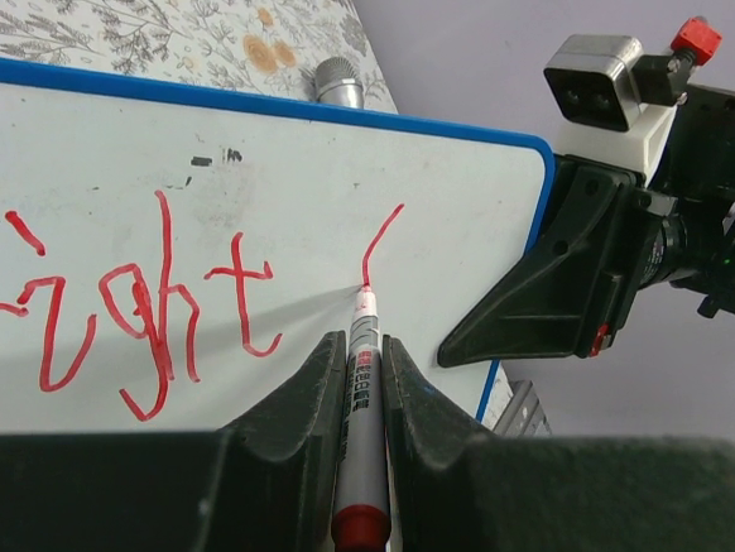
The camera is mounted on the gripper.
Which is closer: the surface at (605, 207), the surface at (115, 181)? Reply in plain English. It's the surface at (115, 181).
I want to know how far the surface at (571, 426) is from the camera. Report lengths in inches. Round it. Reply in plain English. Roughly 28 inches.
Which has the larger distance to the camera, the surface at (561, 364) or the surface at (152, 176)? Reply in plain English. That's the surface at (561, 364).
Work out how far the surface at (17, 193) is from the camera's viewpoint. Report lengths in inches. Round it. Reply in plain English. I'd estimate 5 inches.
